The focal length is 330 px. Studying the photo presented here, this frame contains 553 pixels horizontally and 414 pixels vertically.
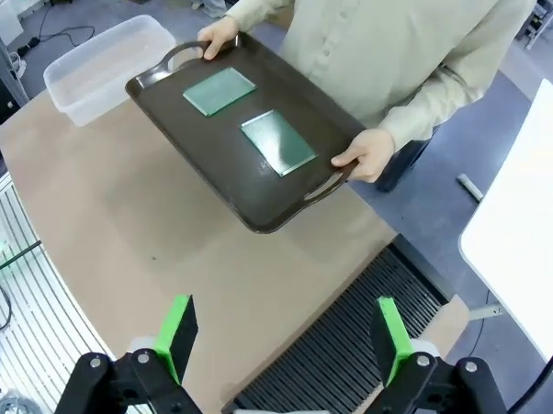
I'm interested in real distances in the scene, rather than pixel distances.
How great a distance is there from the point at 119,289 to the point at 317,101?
20.61 inches

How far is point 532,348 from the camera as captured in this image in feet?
4.736

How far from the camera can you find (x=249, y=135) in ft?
1.787

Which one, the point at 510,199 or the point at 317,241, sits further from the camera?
the point at 510,199

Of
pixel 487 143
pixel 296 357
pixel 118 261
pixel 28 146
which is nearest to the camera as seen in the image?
pixel 296 357

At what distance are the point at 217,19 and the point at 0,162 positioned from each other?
1770 mm

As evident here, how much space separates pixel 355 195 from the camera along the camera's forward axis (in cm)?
71.5

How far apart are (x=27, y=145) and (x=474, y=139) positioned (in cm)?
244.3

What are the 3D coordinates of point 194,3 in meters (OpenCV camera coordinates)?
(-0.611, -1.517, 2.075)

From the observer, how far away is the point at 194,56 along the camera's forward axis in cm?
61.7

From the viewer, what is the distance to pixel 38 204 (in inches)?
24.21

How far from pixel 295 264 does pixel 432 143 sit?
168.2 cm

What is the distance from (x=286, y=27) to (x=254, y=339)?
216.0 centimetres

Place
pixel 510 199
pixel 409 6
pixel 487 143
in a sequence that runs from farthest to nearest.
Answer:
pixel 487 143 > pixel 510 199 > pixel 409 6

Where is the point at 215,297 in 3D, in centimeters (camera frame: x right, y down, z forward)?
(-11.5, 17.1, 59.8)

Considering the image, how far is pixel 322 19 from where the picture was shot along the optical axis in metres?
0.541

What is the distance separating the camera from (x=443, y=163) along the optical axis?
187.0 centimetres

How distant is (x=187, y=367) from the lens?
54.1 centimetres

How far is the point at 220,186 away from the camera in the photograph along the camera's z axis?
49.5 cm

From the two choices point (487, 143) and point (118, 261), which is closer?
point (118, 261)

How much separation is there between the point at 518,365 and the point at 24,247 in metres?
2.364

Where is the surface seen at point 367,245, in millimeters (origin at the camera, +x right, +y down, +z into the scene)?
(192, 81, 673)

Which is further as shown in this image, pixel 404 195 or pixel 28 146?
pixel 404 195
